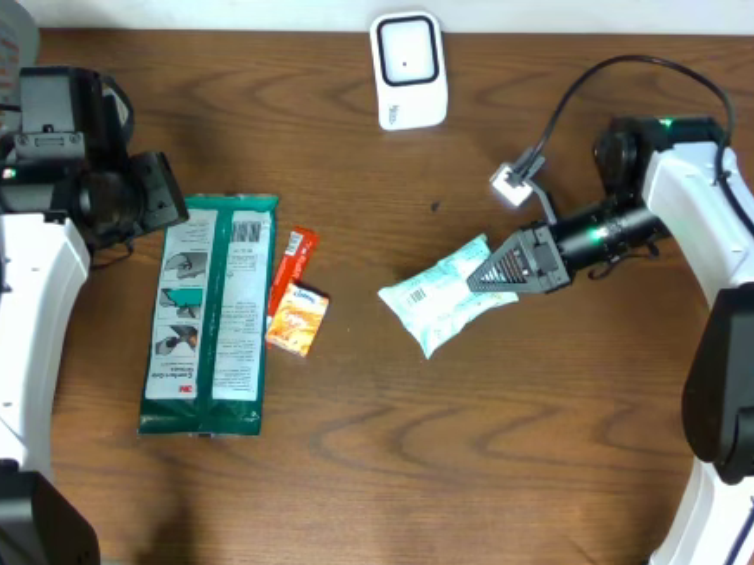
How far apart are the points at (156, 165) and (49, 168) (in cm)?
16.9
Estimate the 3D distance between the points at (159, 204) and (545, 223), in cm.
34.9
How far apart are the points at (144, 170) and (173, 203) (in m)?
0.039
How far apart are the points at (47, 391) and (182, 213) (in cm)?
27.0
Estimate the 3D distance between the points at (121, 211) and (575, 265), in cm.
41.4
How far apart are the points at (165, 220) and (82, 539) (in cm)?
32.0
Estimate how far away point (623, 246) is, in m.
0.732
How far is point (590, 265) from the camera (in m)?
0.753
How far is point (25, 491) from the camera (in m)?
0.403
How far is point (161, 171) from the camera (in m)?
0.697
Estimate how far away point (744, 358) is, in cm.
49.7
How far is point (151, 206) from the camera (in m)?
0.703
